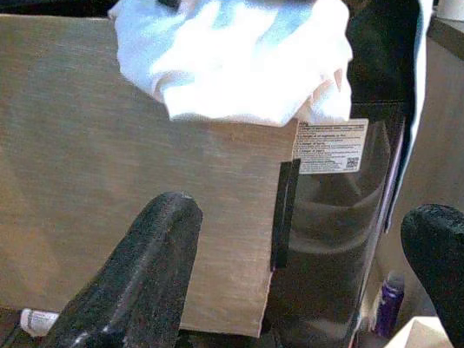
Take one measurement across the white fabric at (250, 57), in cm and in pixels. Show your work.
Real size ≈ 15.1 cm
Opposite edges: (118, 57), (351, 57)
Size in pixels = 351 - 118 = 233 px
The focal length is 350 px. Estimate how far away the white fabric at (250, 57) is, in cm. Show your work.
Depth = focal length * real size / size in pixels = 350 * 15.1 / 233 = 22.7 cm
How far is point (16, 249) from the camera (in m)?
0.366
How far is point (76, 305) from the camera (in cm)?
6.0
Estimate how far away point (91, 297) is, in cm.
6.1
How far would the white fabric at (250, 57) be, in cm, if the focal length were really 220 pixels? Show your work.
Depth = focal length * real size / size in pixels = 220 * 15.1 / 233 = 14.3 cm
